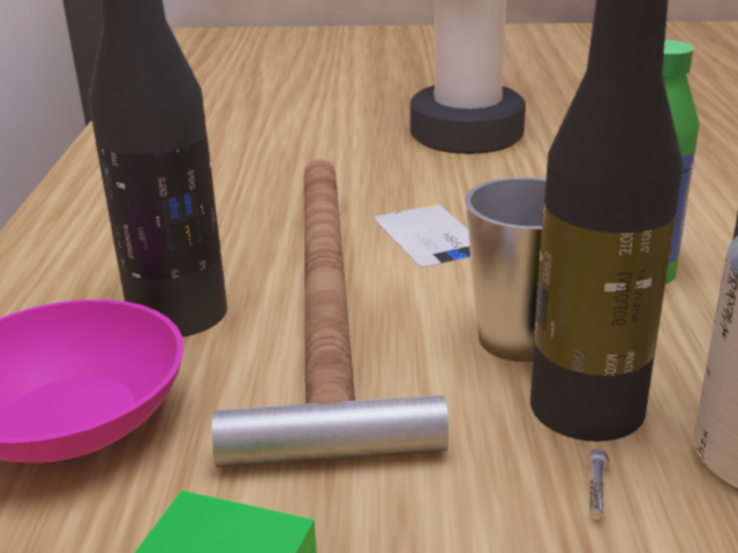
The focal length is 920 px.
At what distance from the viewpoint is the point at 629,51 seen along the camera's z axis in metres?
0.370

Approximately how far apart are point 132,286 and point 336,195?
7.48 inches

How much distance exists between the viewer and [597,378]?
0.431 meters

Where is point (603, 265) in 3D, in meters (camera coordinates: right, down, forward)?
(0.104, -0.005, 0.402)

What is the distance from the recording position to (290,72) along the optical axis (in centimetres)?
101.4

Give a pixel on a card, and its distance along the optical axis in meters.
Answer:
[428,235], 0.652 meters

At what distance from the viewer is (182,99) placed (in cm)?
48.6

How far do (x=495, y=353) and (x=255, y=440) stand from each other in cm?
15.5

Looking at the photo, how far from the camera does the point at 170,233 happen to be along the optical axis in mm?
512

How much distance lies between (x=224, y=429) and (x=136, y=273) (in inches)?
5.40

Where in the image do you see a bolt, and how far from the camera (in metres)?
(597, 468), 0.421 metres

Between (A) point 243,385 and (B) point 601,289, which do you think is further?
(A) point 243,385

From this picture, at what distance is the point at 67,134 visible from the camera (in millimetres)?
1211

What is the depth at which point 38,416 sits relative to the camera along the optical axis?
0.475m

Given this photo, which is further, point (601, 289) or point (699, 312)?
point (699, 312)

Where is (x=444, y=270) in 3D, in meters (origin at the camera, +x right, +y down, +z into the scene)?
(0.050, -0.004, 0.608)

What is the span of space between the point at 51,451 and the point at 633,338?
0.269m

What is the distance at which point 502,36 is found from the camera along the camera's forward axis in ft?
2.538

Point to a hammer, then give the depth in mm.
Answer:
[328,372], 464 mm
